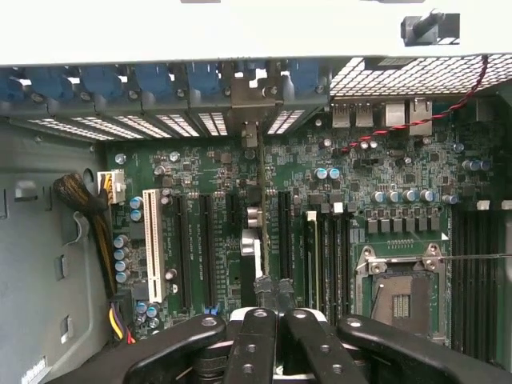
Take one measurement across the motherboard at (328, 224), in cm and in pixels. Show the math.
Real size ≈ 28.2 cm
Endpoints: (112, 223), (460, 226)
Size in pixels = sqrt((460 - 112)^2 + (226 - 223)^2) = 348 px
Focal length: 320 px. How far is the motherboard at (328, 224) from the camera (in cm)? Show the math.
Distance = focal length * real size / size in pixels = 320 * 28.2 / 348 = 25.9 cm
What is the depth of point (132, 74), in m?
0.133
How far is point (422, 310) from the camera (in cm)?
26.1
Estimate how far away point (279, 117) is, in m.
0.171
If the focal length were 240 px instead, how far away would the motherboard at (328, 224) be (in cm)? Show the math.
Distance = focal length * real size / size in pixels = 240 * 28.2 / 348 = 19.4 cm
